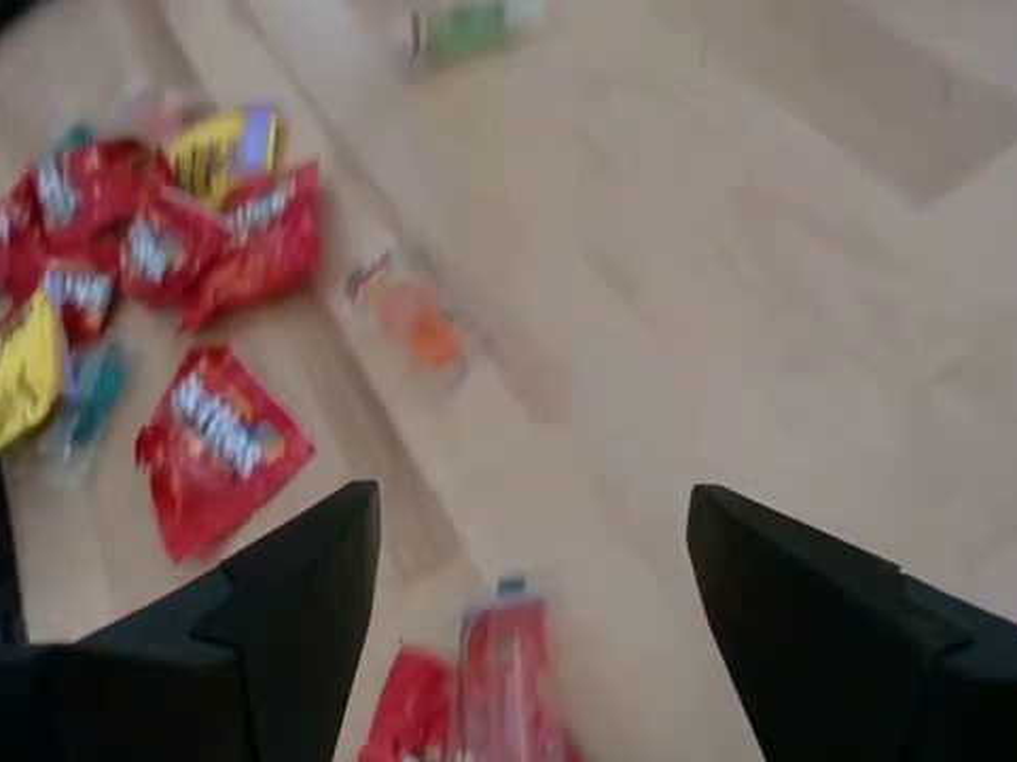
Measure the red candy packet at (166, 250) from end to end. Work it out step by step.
Real span ~ 5.2 cm
Endpoints: (139, 299), (194, 201)
Span in pixels = sqrt((194 - 139)**2 + (299 - 201)**2) = 112 px
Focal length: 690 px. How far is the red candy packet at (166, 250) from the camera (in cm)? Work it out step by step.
Depth = focal length * real span / span in pixels = 690 * 5.2 / 112 = 32.0 cm
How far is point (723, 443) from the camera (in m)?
0.215
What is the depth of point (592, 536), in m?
0.219
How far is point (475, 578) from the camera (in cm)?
22.7
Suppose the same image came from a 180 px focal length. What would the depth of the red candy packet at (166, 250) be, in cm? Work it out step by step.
Depth = focal length * real span / span in pixels = 180 * 5.2 / 112 = 8.4 cm
